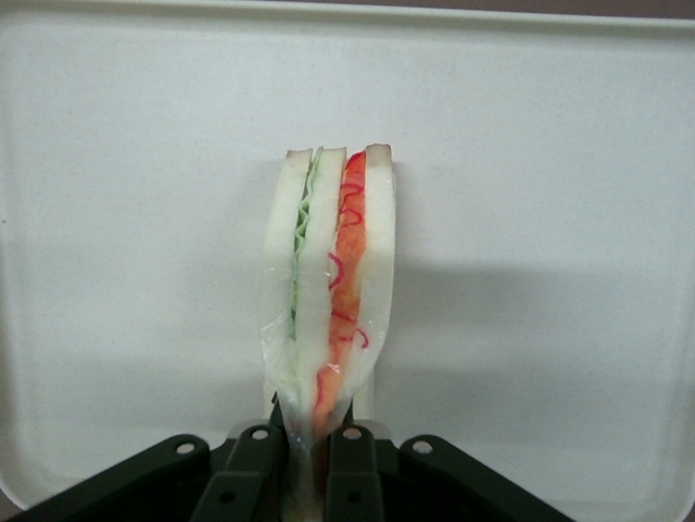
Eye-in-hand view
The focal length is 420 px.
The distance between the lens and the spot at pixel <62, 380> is 23 cm.
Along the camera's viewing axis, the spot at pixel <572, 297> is 22 cm out.
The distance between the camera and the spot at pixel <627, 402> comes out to 23 cm.
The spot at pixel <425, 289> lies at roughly 22 cm from the camera.
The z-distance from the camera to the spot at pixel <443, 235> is 21 cm.
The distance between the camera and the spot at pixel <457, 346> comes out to 22 cm.
